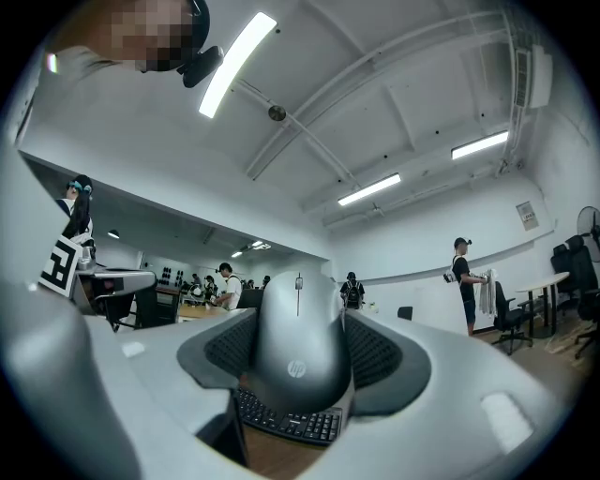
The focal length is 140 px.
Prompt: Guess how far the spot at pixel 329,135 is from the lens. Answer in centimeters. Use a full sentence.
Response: The camera sees the spot at pixel 329,135 at a depth of 208.5 cm.

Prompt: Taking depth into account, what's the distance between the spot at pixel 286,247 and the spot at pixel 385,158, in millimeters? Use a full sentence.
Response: distance from the spot at pixel 286,247 to the spot at pixel 385,158 is roughly 2817 mm

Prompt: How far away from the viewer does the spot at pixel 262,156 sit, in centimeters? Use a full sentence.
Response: Looking through the camera, the spot at pixel 262,156 is about 249.3 cm away.

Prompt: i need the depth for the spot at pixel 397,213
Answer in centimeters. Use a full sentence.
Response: The spot at pixel 397,213 lies at roughly 320.1 cm from the camera.

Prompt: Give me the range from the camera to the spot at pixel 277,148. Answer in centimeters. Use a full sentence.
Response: The spot at pixel 277,148 appears at a camera distance of 233.5 cm.

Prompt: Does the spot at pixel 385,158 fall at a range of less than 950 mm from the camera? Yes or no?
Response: no

